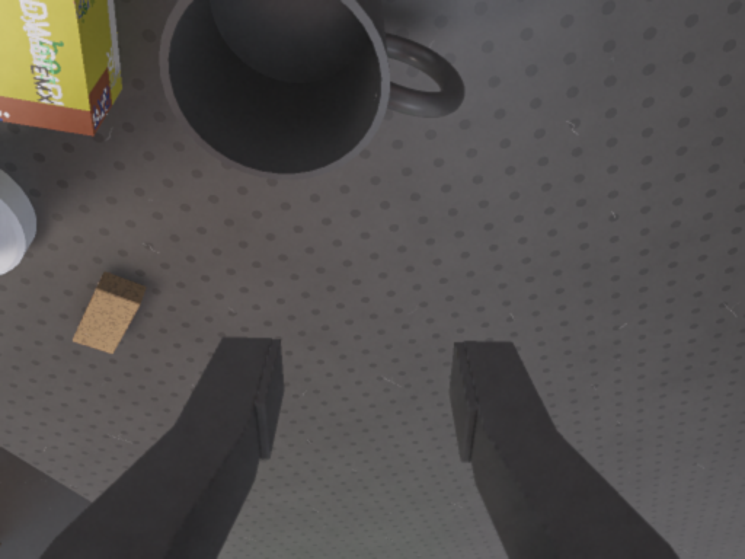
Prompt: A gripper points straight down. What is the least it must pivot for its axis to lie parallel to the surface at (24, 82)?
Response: around 90°

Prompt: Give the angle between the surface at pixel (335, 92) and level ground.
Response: around 90°

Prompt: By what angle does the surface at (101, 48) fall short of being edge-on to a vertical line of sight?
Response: around 0°

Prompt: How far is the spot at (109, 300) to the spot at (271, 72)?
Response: around 19.1 cm

